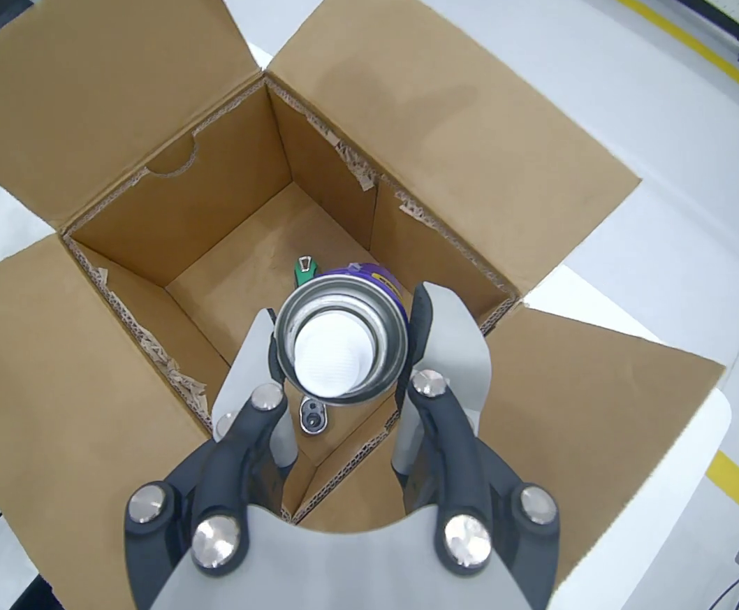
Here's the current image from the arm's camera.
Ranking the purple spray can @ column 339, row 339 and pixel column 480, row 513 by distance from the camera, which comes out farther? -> The purple spray can @ column 339, row 339, by depth.
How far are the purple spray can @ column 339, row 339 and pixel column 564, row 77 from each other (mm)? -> Somewhere around 1817 mm.
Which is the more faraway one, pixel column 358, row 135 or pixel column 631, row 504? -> Pixel column 631, row 504, by depth.
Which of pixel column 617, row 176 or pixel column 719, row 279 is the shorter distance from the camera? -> That's pixel column 617, row 176.
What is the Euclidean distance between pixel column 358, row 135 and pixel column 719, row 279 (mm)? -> Estimated: 1534 mm.
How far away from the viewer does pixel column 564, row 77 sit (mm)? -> It's 1392 mm away.
